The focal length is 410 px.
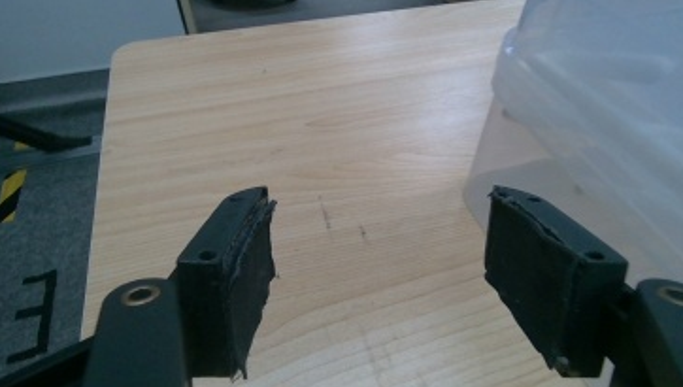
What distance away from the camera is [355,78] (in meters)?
0.392

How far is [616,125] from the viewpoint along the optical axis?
0.170m

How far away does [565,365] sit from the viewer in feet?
0.250

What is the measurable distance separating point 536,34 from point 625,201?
88mm

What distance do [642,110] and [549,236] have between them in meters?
0.122

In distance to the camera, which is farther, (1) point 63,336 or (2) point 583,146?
(1) point 63,336

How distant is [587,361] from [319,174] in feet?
0.793

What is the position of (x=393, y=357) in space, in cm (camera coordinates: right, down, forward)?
(2.7, 8.7, 21.7)

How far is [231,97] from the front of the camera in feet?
1.198

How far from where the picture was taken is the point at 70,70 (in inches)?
51.30

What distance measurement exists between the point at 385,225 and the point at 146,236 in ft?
0.515

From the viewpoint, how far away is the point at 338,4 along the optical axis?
6.053 ft

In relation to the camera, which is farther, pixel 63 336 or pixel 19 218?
pixel 19 218

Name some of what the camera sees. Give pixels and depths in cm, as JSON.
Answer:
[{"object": "box", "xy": [636, 89], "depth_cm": 16.3}]

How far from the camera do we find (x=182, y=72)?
0.390 meters

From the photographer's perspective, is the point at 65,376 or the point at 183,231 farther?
the point at 183,231

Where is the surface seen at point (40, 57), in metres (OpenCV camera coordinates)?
(-0.933, -0.422, 1.246)

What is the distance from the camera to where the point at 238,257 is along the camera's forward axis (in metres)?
0.077
